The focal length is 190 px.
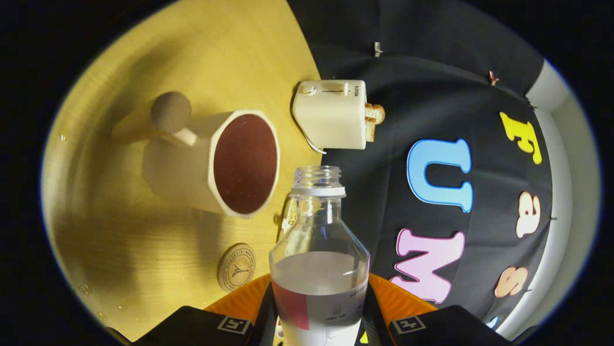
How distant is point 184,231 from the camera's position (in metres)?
0.157

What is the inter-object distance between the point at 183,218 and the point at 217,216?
5.0 centimetres

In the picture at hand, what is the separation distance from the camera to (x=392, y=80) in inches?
32.04

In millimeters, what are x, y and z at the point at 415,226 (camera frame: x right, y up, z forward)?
(390, -215, 592)

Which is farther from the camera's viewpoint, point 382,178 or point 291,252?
point 382,178

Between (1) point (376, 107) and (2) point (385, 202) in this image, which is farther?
(2) point (385, 202)

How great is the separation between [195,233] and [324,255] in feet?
0.503

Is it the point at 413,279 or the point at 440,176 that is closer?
the point at 413,279

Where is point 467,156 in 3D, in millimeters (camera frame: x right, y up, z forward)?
(670, 106, 604)

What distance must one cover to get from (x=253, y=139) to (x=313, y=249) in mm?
100

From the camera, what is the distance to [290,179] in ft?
1.402

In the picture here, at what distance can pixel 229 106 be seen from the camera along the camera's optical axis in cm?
23.1

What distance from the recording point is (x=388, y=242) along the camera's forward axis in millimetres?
603

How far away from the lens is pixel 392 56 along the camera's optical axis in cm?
81.5

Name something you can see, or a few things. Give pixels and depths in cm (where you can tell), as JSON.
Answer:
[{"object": "yellow wooden table", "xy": [137, 252]}, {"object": "cream-coloured plastic toaster", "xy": [334, 114], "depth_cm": 38.8}]

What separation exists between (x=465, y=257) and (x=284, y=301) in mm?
791

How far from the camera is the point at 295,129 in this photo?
44.6 centimetres

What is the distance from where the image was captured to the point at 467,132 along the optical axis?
0.632m
